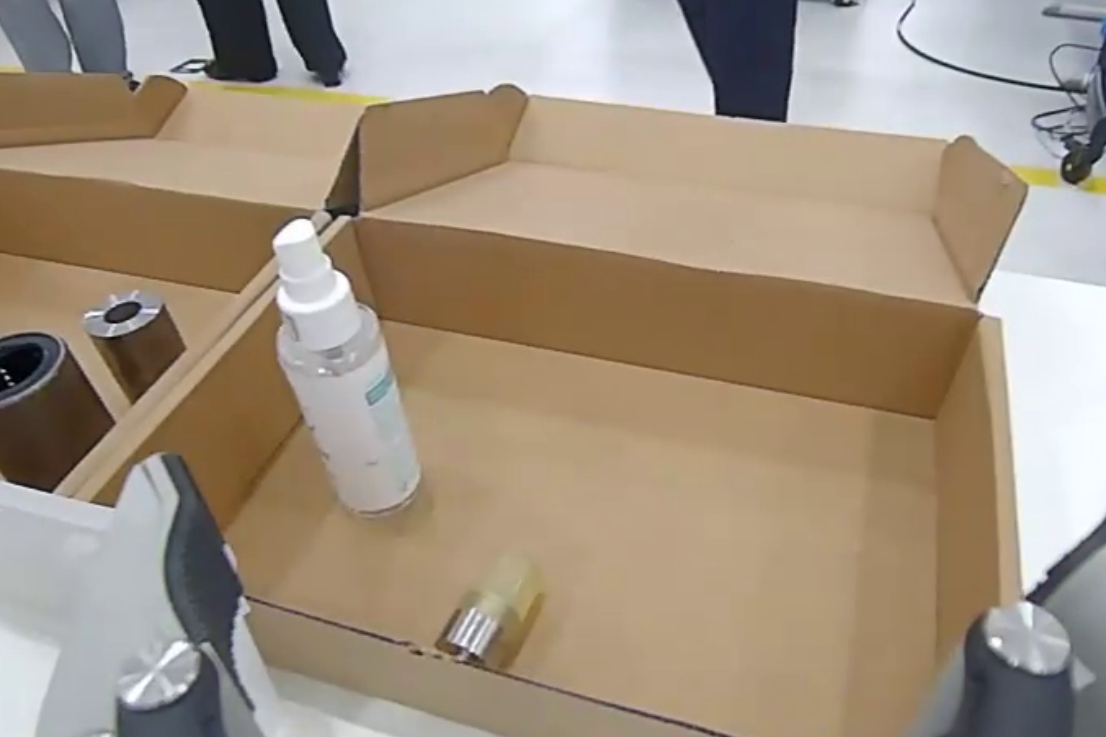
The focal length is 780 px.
### For the small white spray bottle seen at (335, 361) and the cardboard box seen at (698, 366), which is farther from the camera?
cardboard box

### What's the grasp width for the small white spray bottle seen at (335, 361) (cm)? Roughly is fine.
4

